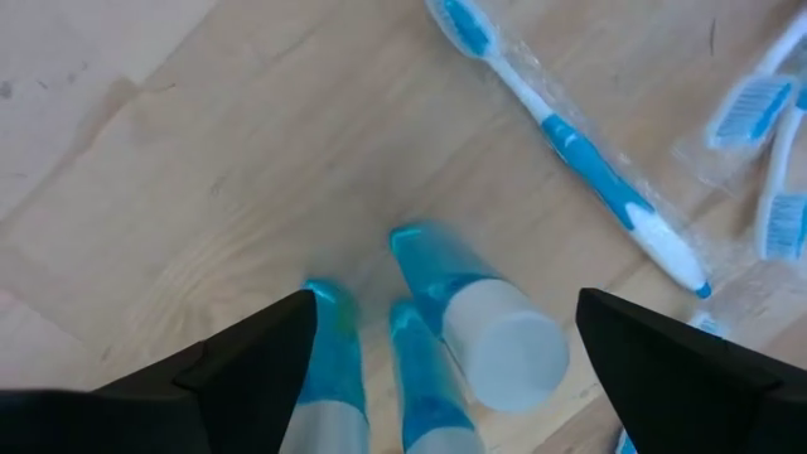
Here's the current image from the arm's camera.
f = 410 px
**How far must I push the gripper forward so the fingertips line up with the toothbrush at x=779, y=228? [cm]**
6.6cm

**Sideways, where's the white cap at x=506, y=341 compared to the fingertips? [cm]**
right 0.9cm

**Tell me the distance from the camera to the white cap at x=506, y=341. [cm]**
7.9cm

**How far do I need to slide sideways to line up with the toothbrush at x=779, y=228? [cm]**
right 14.8cm

